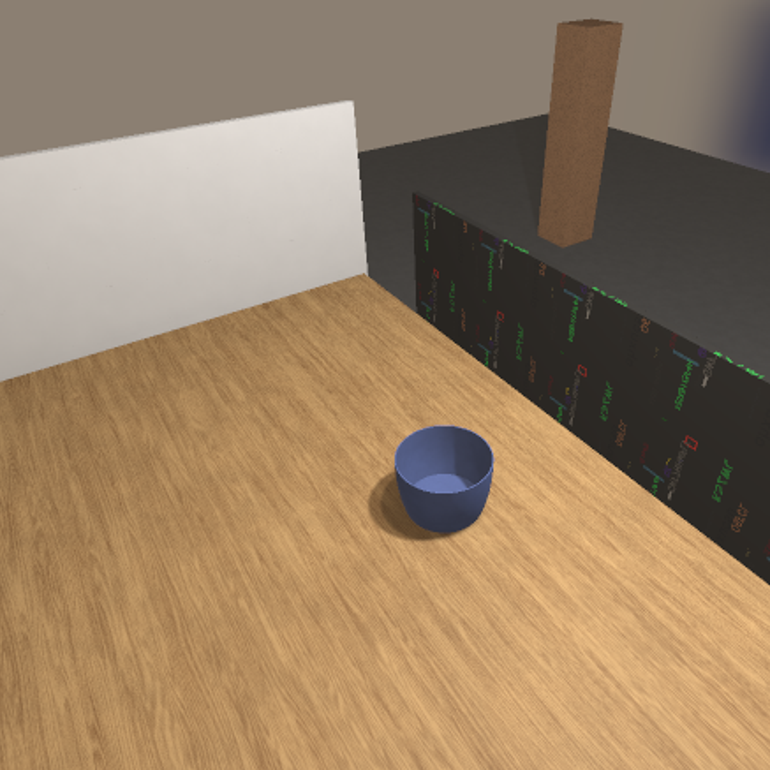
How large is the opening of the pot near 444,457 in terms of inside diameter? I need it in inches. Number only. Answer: 6.4
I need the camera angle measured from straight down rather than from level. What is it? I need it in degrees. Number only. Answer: 54
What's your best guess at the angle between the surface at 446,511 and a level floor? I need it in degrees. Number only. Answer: 85
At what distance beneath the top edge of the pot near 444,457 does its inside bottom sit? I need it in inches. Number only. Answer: 4.2
